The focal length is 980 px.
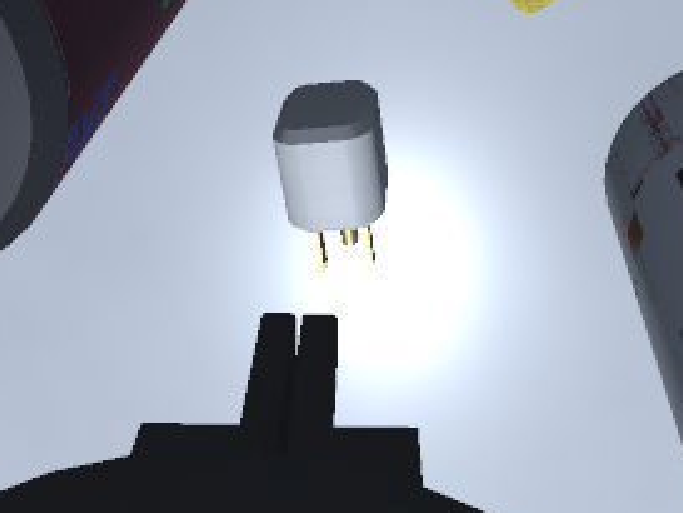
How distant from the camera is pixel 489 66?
245 millimetres

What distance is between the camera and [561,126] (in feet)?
0.828

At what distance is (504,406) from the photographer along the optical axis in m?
0.306

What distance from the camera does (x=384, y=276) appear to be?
0.283m

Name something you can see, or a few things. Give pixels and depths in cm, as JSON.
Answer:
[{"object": "charger", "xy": [333, 161], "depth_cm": 22.8}]

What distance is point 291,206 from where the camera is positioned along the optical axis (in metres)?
0.237

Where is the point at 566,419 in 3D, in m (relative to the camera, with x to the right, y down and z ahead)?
(0.069, 0.049, 0.307)

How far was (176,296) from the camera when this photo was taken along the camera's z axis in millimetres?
294

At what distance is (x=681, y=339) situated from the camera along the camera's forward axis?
0.183 m

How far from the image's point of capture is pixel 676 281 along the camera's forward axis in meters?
0.191
